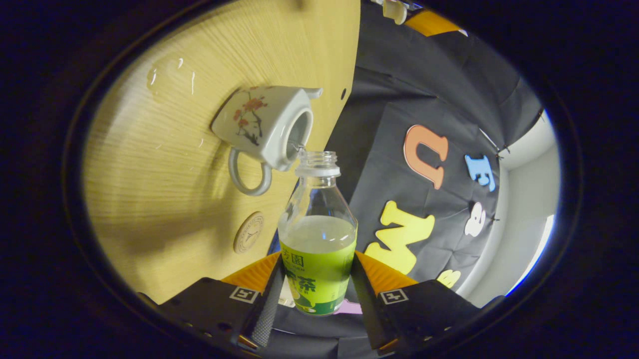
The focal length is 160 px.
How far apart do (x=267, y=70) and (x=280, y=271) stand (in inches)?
10.16

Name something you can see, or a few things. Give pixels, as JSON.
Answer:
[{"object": "clear water bottle", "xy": [318, 234]}, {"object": "white flowered teapot", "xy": [264, 124]}, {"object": "round coaster", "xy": [248, 231]}, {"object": "teapot lid", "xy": [394, 10]}]

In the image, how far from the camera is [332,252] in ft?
0.318

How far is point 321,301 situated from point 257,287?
6.8 centimetres

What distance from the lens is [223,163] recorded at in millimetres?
176

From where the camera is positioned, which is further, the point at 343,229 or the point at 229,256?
the point at 229,256

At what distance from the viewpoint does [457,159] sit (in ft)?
2.303

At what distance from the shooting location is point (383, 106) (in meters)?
0.717

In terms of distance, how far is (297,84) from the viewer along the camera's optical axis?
0.786 ft

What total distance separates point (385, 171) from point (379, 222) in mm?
251

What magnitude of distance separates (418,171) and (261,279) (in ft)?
2.606

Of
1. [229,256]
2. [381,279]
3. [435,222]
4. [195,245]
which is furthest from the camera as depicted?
[435,222]

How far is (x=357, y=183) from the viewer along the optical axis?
25.62 inches

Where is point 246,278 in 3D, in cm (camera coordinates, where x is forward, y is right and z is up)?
(8.2, -5.1, -7.4)

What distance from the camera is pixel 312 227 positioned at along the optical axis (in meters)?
0.101

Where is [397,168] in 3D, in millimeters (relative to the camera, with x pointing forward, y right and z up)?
(670, 349, 78)

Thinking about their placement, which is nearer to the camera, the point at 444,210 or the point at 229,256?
the point at 229,256

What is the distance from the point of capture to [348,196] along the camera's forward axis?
643mm
